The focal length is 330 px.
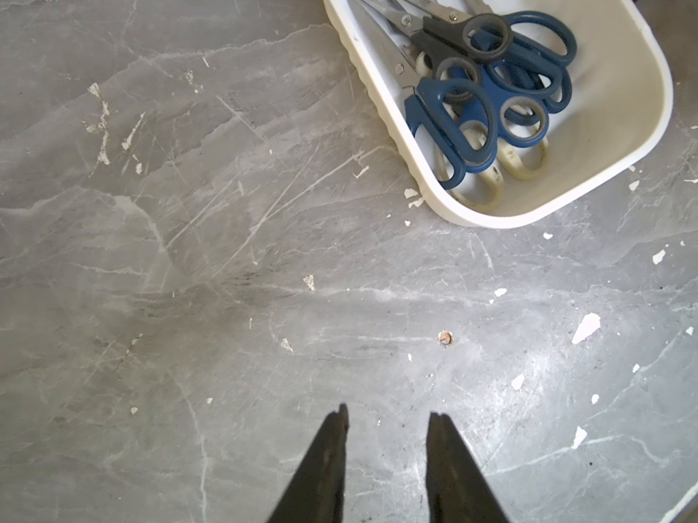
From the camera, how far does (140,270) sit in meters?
0.25

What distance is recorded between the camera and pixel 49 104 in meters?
0.26

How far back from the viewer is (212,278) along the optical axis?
24.6cm

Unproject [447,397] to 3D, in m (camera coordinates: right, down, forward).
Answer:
(0.068, 0.088, 0.229)

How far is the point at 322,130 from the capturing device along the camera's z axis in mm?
250

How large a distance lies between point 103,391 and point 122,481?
0.183 feet

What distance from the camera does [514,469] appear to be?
22.2 centimetres

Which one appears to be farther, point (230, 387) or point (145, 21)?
point (145, 21)

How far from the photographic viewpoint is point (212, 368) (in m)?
0.24

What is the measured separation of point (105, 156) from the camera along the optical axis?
0.845ft

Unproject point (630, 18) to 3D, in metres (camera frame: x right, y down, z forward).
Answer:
(0.168, -0.136, 0.176)

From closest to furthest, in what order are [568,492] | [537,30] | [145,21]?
[568,492] → [537,30] → [145,21]

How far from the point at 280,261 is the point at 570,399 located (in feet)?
0.73

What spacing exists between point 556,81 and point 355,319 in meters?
0.21

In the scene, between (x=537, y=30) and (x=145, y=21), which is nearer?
(x=537, y=30)

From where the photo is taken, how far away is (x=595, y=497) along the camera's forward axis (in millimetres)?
217

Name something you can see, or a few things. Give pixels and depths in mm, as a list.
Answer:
- table (108, 264): 251 mm

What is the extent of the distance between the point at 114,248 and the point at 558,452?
33.5cm
